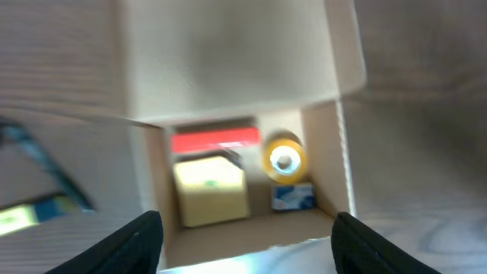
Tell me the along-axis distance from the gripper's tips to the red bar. To be level with the red bar, the gripper must still advance 7.3 in.
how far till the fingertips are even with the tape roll Along the tool axis, the tape roll sits beyond the tool tip by 8.2 in.
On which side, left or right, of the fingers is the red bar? Measured against the claw, the red bar lies left.
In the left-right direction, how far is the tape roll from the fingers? Centering the tool tip on the tape roll calls for a sideways translation of 2.0 in right.
